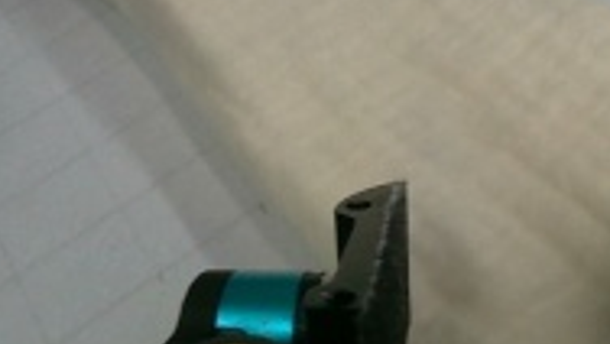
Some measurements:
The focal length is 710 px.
> Work out whether pixel (293, 219) or pixel (608, 309) is the more distant one.
pixel (293, 219)
> Is it the case that pixel (335, 111) lies farther from the camera than pixel (248, 274)?
Yep
> What's the z-distance of pixel (462, 306) from the camera, in inches? Number only.
4.1
> depth from camera for pixel (209, 215)
Measure in inches. Number only.
6.0
